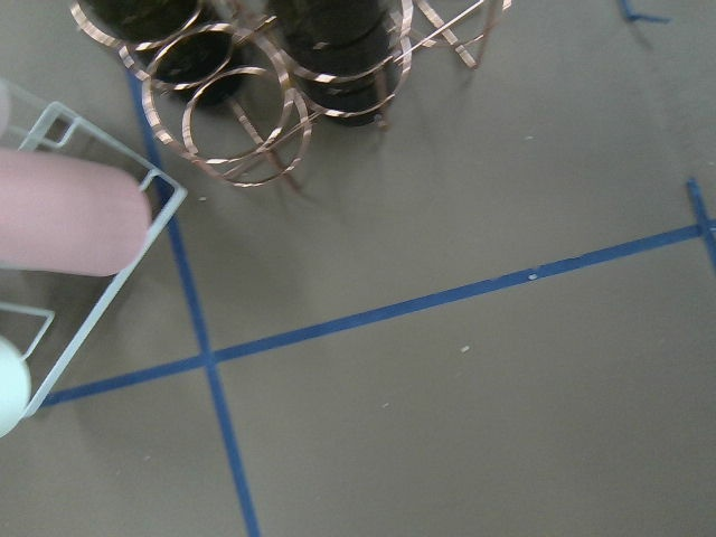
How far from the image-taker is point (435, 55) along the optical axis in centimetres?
42.1

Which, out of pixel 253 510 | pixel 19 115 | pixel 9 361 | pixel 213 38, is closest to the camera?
pixel 9 361

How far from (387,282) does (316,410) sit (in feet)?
0.374

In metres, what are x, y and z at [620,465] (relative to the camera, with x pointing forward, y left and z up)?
(0.387, -0.195, -0.145)

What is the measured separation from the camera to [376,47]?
0.315 m

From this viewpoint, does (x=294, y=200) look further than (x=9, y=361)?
Yes

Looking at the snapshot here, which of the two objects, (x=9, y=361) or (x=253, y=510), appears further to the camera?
(x=253, y=510)

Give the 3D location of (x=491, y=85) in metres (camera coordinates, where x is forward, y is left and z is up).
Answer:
(0.416, -0.106, 0.149)

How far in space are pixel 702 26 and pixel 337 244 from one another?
0.337 m

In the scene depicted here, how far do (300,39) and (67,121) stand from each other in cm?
24.5

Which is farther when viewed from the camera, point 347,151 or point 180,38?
point 347,151

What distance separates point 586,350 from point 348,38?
281 millimetres

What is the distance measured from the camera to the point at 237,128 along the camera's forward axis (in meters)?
0.425

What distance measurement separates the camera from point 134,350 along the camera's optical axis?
0.417 m

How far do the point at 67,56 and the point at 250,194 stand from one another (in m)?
0.200

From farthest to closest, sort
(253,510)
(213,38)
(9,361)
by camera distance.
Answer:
(253,510), (213,38), (9,361)

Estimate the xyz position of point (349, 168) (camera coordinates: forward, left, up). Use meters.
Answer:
(0.419, 0.007, 0.083)

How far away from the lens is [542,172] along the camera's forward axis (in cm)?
40.8

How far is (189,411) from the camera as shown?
0.411m

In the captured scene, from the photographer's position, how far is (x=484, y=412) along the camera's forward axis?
39.7 centimetres

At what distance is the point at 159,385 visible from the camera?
1.359 ft

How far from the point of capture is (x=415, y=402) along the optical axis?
40.1cm

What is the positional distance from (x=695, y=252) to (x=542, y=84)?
0.175m
